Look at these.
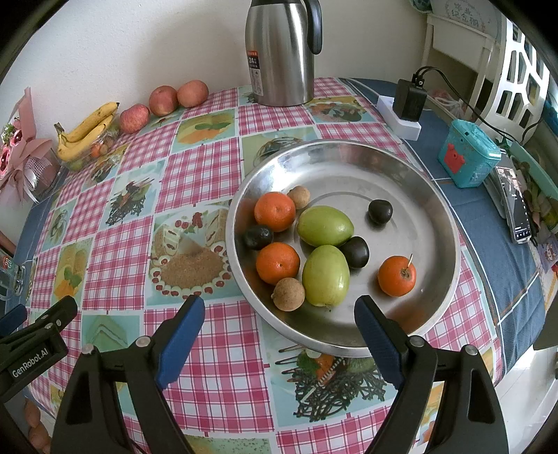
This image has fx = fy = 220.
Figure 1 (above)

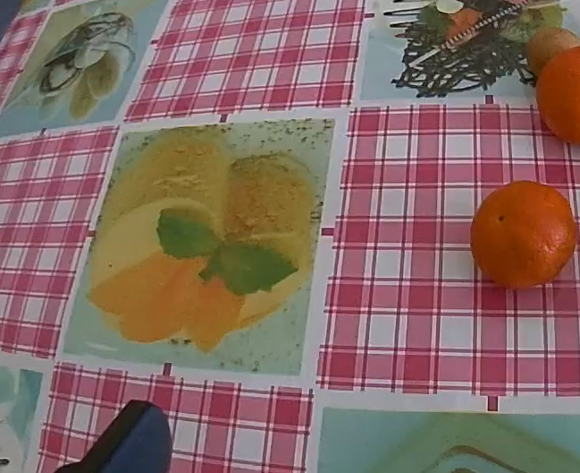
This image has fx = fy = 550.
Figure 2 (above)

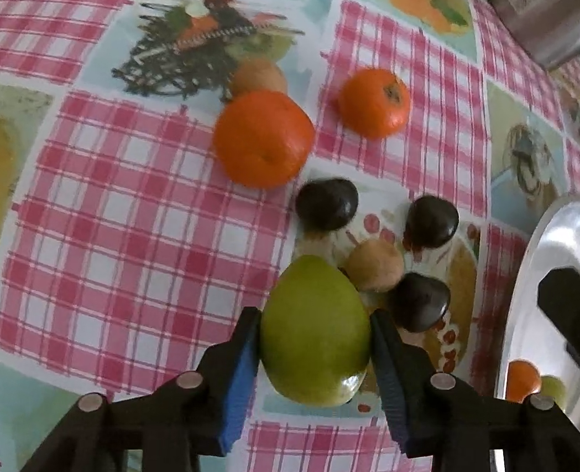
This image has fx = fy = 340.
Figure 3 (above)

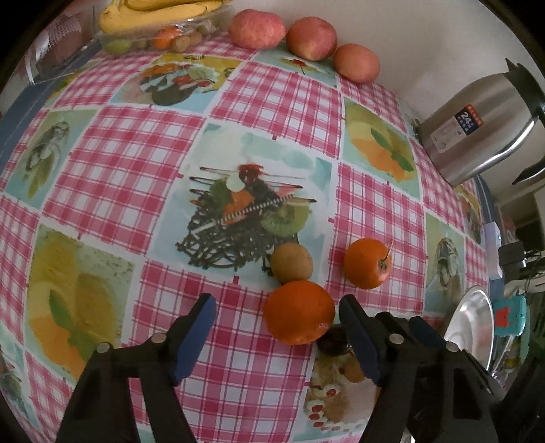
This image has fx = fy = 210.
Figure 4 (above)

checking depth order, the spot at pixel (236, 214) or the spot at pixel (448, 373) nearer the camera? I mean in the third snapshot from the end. spot at pixel (448, 373)
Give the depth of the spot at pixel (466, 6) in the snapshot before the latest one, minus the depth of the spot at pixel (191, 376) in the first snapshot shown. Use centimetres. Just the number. 7.2
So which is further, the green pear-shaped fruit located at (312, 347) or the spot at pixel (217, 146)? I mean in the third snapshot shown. spot at pixel (217, 146)
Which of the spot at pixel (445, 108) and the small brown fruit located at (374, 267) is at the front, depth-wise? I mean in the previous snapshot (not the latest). small brown fruit located at (374, 267)
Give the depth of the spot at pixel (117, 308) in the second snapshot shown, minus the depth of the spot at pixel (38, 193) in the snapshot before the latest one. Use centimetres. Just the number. 11.1
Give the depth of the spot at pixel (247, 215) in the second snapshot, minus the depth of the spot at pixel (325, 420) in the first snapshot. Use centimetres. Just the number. 10.4
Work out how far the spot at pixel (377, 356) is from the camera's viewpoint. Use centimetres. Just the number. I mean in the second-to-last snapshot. 9.9
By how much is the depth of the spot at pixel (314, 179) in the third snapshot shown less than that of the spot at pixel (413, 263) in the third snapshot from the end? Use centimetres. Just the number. 4.2
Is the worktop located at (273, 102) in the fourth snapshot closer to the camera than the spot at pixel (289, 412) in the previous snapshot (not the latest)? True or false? false
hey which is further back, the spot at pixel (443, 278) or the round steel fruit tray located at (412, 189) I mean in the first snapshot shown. round steel fruit tray located at (412, 189)
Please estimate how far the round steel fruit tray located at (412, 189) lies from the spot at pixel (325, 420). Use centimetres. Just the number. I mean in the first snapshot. 25.4
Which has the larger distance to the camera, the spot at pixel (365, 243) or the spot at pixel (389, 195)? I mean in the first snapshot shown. spot at pixel (389, 195)
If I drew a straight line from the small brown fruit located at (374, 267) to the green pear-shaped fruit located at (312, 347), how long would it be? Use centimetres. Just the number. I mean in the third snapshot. 5.6
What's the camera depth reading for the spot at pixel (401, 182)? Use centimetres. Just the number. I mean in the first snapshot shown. 22.0
